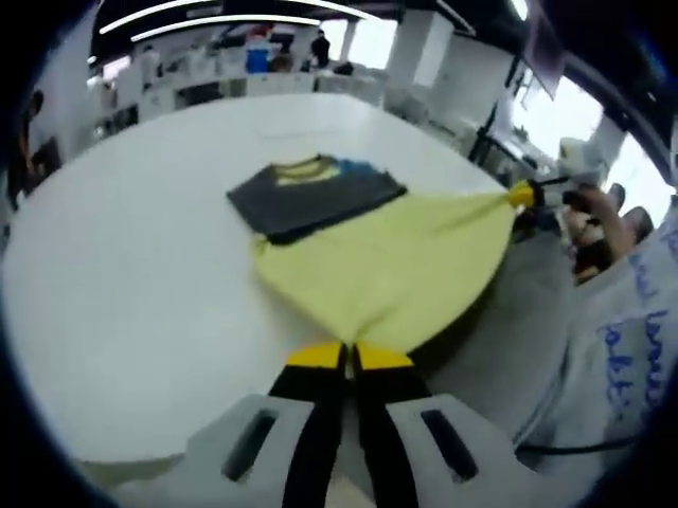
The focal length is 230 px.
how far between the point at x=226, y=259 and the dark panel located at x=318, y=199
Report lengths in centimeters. 17.1 cm.
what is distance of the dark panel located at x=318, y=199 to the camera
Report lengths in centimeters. 35.6 cm.
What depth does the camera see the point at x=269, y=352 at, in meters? 0.210 m.
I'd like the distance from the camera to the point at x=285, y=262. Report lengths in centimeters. 24.7 cm.
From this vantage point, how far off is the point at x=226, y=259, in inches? 10.7 in.
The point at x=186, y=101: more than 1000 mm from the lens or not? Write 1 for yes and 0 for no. 1
